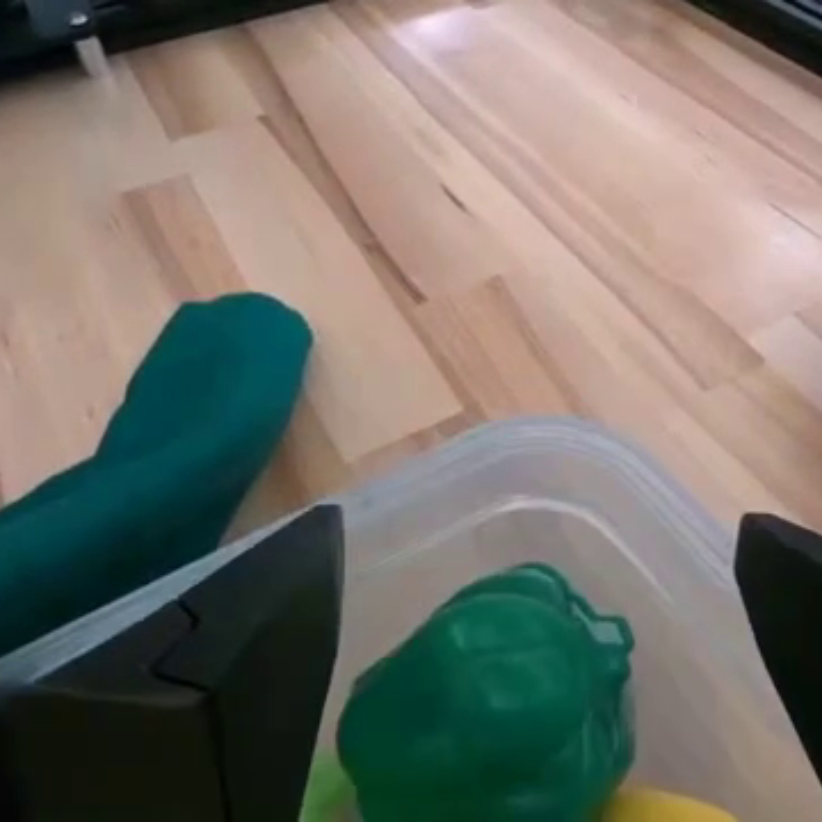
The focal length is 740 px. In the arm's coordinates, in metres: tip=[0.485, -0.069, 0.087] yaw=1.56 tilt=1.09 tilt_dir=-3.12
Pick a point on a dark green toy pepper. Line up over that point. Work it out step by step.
Dark green toy pepper: pixel (485, 738)
Spot straight below the gripper: (534, 641)
Offset right in the image ≈ -0.009 m
Offset up in the image ≈ -0.016 m
Image right, in the arm's axes = (cos(yaw), sin(yaw)) = (cos(1.56), sin(1.56)) = (0.011, 1.000)
Image up, in the arm's axes = (-sin(yaw), cos(yaw)) = (-1.000, 0.011)
Move = offset right × image right + offset up × image up = -0.009 × (0.011, 1.000) + (-0.016) × (-1.000, 0.011) = (0.016, -0.009) m
Target = tip + move = (0.485, -0.069) + (0.016, -0.009) = (0.501, -0.078) m
Length of the move = √(0.016² + (-0.009)²) = 0.018 m
Lined up before moving (within 0.02 m)? 0.018 < 0.02, so yes
